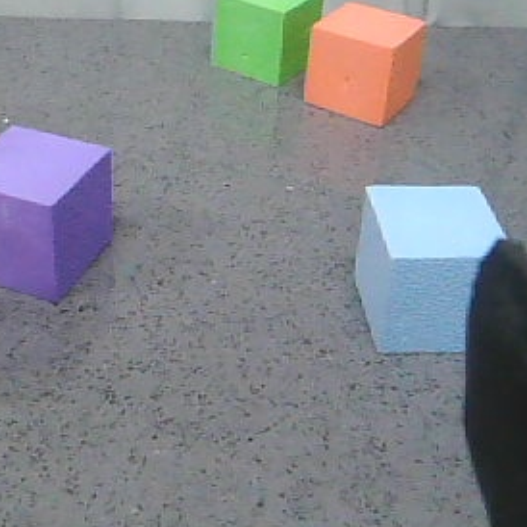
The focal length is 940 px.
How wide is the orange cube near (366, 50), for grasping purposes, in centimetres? 8
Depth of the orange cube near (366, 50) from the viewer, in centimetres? 63
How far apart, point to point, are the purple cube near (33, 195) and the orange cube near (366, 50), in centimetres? 27
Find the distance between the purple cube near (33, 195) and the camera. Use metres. 0.46
